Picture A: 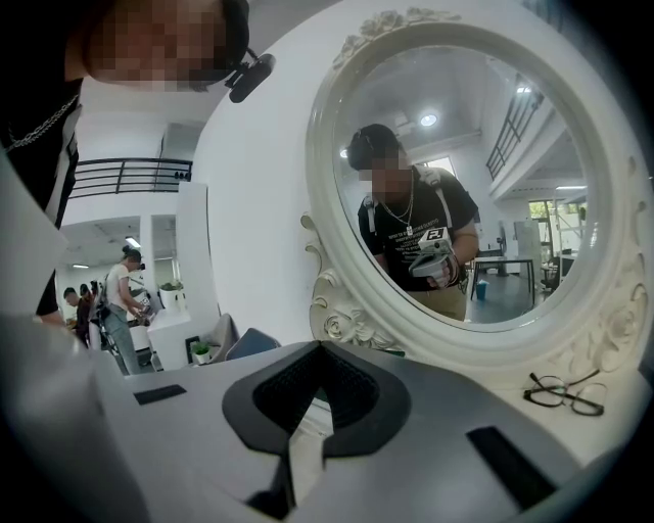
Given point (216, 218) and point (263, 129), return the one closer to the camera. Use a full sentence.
In the comparison between point (216, 218) and point (263, 129), the closer to the camera is point (263, 129).

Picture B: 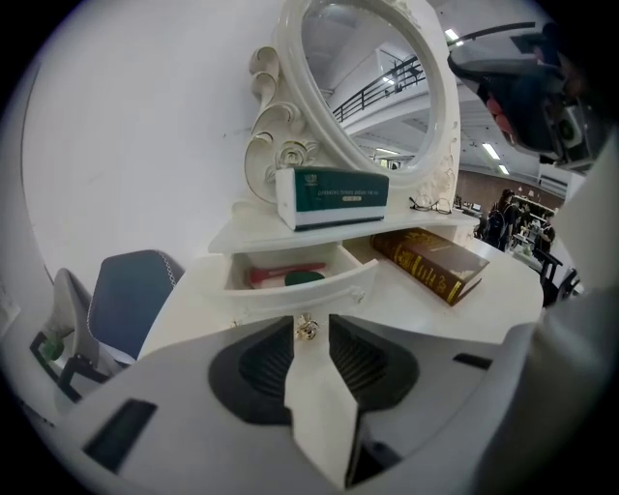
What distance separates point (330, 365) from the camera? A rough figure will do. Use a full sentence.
Point (330, 365) is at a depth of 5 inches.

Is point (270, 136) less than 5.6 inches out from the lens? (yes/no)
no

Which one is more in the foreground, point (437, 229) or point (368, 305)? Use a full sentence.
Between point (437, 229) and point (368, 305), the one more in the foreground is point (368, 305).

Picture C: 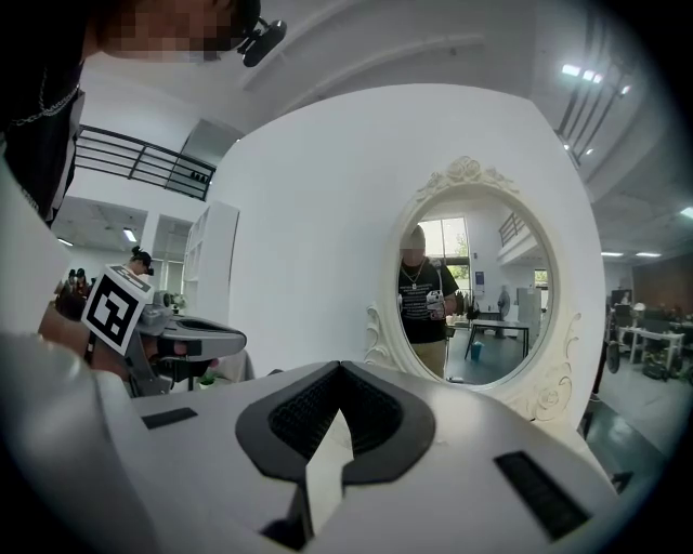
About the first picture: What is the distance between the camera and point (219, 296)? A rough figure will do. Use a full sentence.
Looking through the camera, point (219, 296) is about 39 inches away.

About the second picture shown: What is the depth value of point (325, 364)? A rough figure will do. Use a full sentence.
Point (325, 364) has a depth from the camera of 5 inches.

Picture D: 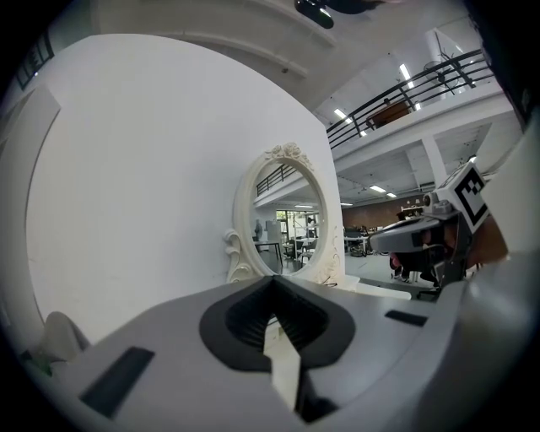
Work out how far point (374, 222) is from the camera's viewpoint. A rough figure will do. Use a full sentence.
Looking through the camera, point (374, 222) is about 199 inches away.

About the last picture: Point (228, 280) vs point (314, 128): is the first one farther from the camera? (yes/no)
no

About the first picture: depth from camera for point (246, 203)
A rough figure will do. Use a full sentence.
The estimated depth of point (246, 203) from the camera is 22 inches.

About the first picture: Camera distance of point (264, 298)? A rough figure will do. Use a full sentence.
The depth of point (264, 298) is 22 inches.

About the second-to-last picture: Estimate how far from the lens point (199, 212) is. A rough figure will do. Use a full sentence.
The depth at point (199, 212) is 84 inches.

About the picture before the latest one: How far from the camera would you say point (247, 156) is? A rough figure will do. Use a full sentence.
Point (247, 156) sits 53 inches from the camera.

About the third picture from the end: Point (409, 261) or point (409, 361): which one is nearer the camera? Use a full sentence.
Comparing point (409, 261) and point (409, 361), the smaller distance from the camera belongs to point (409, 361).

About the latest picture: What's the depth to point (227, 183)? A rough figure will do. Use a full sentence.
The camera sees point (227, 183) at a depth of 19 inches.

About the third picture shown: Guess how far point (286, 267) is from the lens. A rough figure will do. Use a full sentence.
Relative to the camera, point (286, 267) sits at a depth of 30 inches.

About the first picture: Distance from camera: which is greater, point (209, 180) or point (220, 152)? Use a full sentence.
Of the pair point (209, 180) and point (220, 152), the one farther out is point (209, 180).

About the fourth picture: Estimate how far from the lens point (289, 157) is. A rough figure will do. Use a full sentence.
The estimated depth of point (289, 157) from the camera is 23 inches.

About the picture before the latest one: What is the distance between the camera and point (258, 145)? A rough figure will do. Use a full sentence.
Point (258, 145) appears at a camera distance of 49 inches.

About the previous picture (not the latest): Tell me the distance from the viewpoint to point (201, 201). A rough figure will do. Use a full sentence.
The camera is separated from point (201, 201) by 84 inches.

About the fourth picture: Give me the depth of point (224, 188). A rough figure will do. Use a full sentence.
Point (224, 188) sits 19 inches from the camera.

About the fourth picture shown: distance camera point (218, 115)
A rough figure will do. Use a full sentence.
Measured from the camera, point (218, 115) is 19 inches away.

